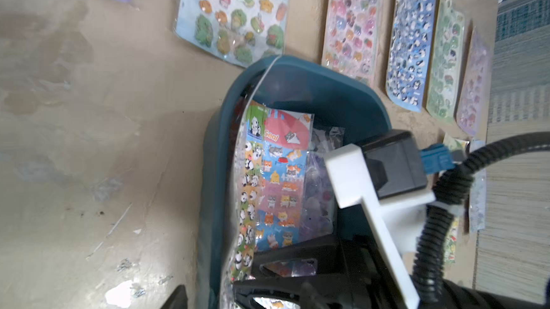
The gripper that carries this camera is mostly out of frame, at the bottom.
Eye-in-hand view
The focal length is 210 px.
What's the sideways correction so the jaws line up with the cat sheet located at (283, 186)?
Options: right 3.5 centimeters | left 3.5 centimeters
right 3.5 centimeters
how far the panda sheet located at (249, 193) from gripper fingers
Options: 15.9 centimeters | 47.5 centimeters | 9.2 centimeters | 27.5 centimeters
9.2 centimeters
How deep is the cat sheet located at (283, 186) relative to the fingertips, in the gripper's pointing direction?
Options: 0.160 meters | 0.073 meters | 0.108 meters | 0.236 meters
0.108 meters
